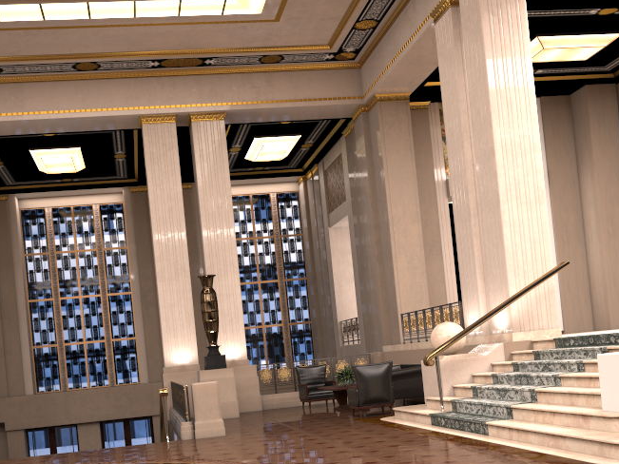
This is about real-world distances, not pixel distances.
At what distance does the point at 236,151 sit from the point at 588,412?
15767 millimetres

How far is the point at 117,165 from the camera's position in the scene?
73.3 ft

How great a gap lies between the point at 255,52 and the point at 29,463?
9956 mm

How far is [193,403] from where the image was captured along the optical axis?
12.0 meters

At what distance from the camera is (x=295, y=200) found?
25.8 m

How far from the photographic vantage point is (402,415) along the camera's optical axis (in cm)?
1185

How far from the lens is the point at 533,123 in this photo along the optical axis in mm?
12399

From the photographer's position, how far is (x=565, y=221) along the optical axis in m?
19.4

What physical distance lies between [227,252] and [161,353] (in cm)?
712

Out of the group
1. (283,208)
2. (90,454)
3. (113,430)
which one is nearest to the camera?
(90,454)

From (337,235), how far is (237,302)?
6230 millimetres

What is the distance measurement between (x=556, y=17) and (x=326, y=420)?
8173 mm

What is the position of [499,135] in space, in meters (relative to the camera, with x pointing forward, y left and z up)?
(12.27, -2.68, 1.34)

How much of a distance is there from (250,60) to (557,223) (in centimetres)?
773

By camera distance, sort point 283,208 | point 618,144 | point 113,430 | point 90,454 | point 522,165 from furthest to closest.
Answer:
point 283,208
point 113,430
point 618,144
point 522,165
point 90,454

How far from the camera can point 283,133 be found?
20998 millimetres

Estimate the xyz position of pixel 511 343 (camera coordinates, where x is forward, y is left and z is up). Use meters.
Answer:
(11.78, -2.82, -1.57)

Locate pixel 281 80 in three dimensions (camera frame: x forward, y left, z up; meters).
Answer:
(18.40, 0.60, 3.19)

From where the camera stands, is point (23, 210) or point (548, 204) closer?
point (548, 204)

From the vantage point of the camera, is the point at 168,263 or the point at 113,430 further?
the point at 113,430

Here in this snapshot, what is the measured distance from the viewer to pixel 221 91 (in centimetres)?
1809

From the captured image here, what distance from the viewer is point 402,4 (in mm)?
15861

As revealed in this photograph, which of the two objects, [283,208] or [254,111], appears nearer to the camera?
[254,111]
